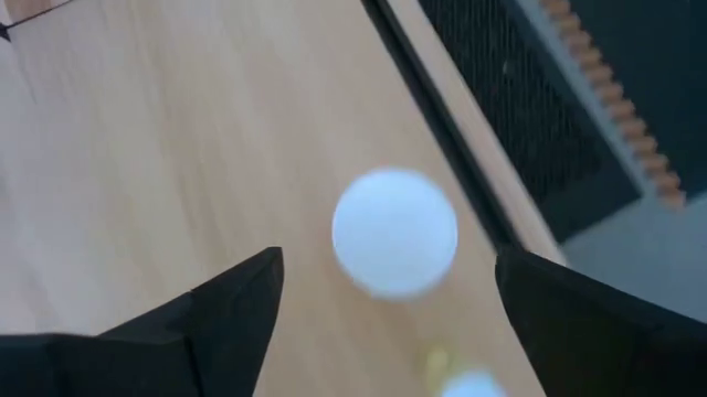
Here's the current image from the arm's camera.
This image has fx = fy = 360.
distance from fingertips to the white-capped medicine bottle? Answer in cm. Around 1.6 centimetres
